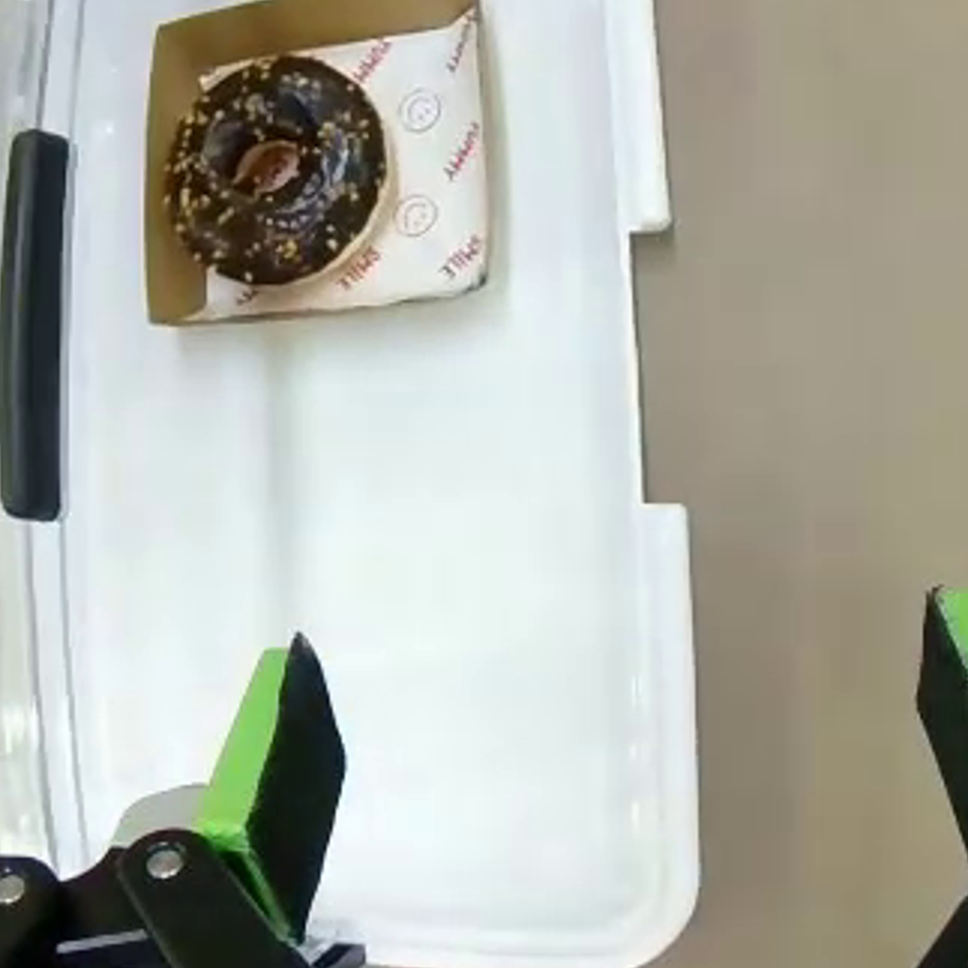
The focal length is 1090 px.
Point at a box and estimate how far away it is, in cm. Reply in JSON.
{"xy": [403, 34], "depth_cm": 43.4}
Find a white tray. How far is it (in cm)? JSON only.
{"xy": [403, 484], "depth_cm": 41.3}
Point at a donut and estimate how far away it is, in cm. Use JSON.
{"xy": [277, 178], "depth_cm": 42.0}
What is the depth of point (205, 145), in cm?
41.7
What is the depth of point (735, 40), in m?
0.418
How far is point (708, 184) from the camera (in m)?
0.412
